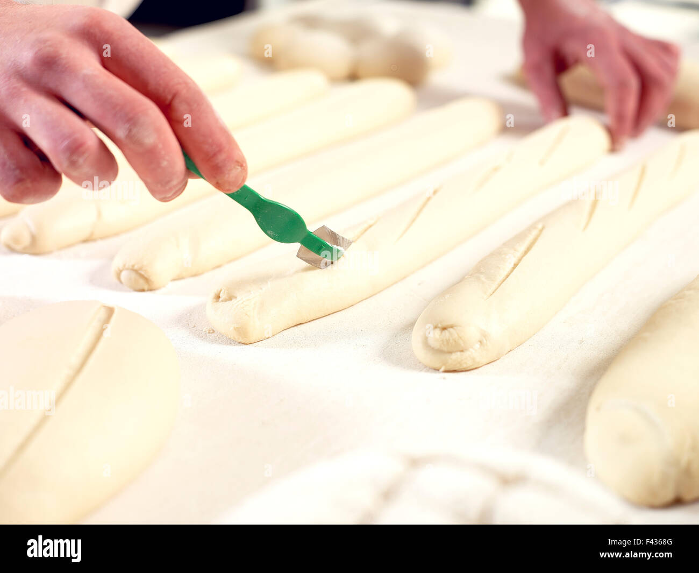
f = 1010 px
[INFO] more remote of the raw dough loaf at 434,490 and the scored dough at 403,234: scored dough
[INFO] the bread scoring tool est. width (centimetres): 2
